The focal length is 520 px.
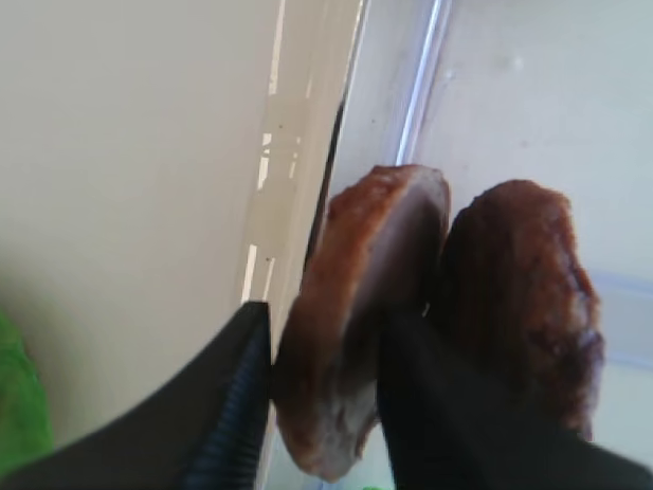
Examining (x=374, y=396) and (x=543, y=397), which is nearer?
(x=543, y=397)

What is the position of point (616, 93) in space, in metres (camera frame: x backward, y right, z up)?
(-0.181, 0.101, 0.053)

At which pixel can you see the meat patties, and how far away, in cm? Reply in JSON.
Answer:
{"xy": [365, 258], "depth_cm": 10.8}

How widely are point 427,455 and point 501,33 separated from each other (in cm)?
15.0

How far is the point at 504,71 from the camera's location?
179 mm

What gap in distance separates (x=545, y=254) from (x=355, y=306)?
0.141 feet

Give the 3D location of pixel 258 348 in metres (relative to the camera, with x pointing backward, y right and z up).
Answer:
(-0.103, -0.013, -0.021)

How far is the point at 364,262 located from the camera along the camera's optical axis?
0.11 m

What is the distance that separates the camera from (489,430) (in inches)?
2.72

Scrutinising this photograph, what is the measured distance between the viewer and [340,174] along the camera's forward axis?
0.19 m

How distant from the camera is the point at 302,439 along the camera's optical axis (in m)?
0.11

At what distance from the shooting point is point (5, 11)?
17.1cm

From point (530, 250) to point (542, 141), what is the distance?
3.36 inches

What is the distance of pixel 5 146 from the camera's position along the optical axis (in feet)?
0.60

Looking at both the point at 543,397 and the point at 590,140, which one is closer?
the point at 543,397

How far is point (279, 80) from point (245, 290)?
3.06 inches

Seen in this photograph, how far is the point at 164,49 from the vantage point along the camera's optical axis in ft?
0.57

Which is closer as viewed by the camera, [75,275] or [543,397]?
[543,397]
